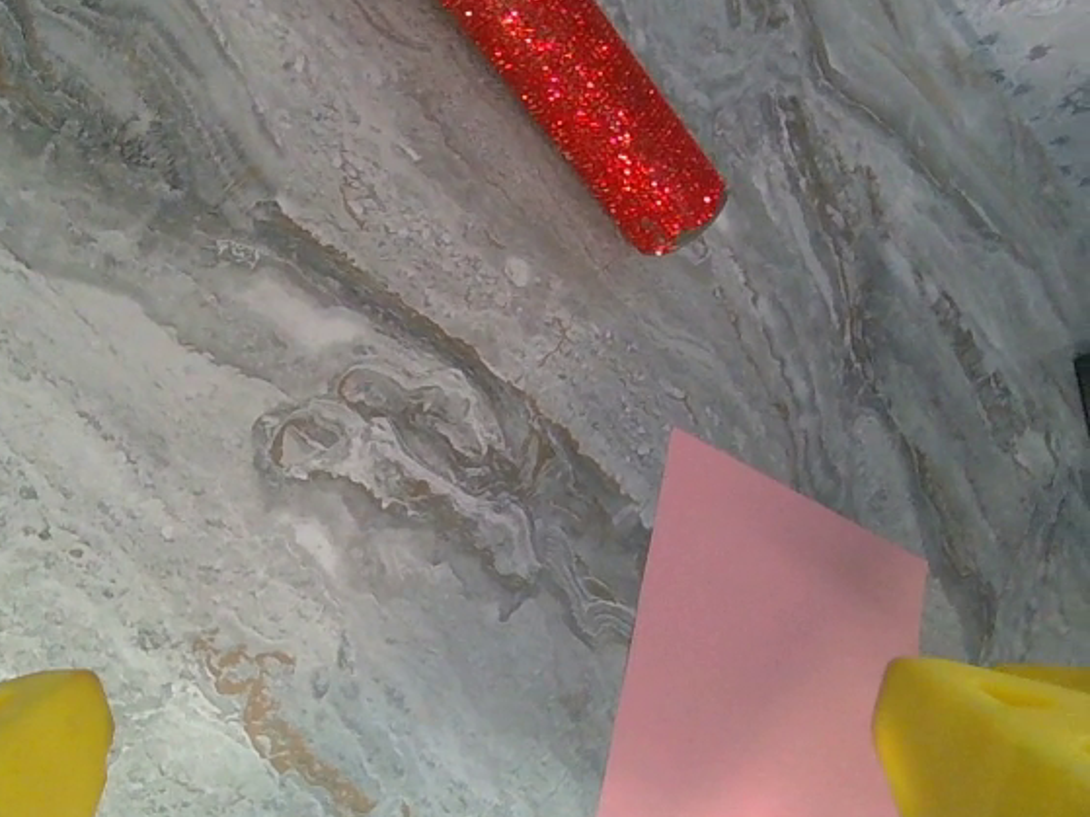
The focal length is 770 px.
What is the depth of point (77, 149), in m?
0.191
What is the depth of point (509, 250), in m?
0.264
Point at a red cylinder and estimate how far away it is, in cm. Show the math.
Pixel: (574, 77)
Opposite edges: (527, 110), (619, 37)
Apparent span = √((619 - 527)² + (110 - 37)²) = 117 px
Real span ≈ 3.7 cm
Depth = focal length × real span / apparent span = 770 × 3.7 / 117 = 24.4 cm
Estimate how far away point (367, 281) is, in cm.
23.3
